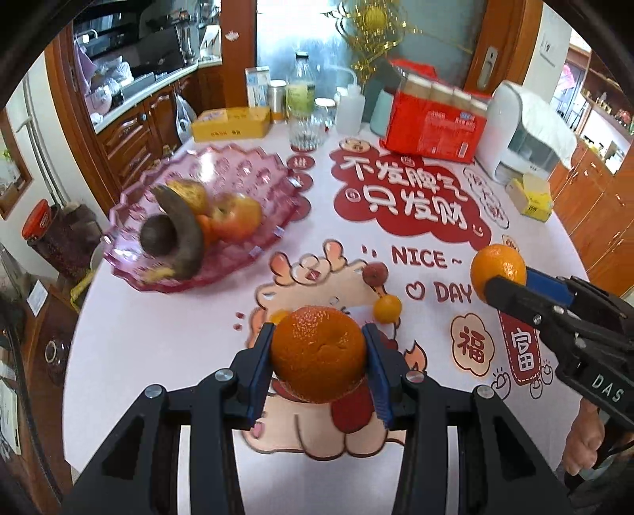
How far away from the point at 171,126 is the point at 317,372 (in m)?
1.896

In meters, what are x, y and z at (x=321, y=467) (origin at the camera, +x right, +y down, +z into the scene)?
(0.006, 0.199, 0.184)

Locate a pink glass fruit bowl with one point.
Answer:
(254,166)

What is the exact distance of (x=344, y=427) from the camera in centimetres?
21.0

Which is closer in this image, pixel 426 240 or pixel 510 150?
pixel 426 240

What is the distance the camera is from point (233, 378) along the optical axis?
0.075 metres

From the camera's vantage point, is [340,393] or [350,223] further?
[350,223]

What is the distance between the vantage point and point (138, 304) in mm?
261

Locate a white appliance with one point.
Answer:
(523, 131)

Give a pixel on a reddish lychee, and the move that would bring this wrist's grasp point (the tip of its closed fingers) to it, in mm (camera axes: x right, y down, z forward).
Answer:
(375, 272), offset (72, -30, 157)

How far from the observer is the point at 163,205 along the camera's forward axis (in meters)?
0.249

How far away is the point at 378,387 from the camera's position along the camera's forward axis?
8.1cm

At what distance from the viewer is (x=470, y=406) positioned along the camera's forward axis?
2.39 inches

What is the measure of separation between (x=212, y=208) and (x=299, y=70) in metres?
0.428

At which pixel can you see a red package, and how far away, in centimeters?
(434, 119), 42.3 centimeters

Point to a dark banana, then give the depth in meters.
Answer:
[186,234], 0.248 meters

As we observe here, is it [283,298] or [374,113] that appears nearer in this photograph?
[283,298]

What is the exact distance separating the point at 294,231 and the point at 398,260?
0.153 metres

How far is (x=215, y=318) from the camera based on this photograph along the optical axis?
26.4cm

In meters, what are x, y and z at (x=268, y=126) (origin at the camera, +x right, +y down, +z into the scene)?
(-0.116, -0.347, 0.513)

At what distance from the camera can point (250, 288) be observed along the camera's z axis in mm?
290

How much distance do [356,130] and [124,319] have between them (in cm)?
62.0

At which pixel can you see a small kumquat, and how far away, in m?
(387, 308), 0.262 m
